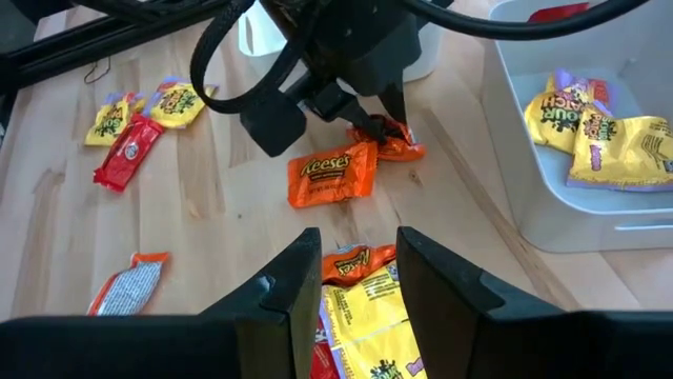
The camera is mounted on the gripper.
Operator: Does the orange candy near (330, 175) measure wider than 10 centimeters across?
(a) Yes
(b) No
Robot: b
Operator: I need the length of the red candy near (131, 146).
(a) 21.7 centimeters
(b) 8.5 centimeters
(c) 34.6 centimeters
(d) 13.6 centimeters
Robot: b
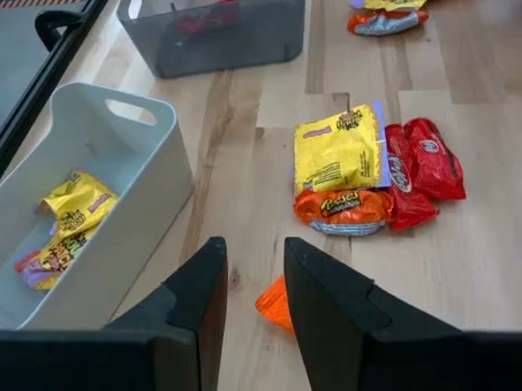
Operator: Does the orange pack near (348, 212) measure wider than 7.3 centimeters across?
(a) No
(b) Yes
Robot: a
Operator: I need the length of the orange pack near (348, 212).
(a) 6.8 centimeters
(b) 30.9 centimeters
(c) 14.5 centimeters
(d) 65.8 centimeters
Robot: a
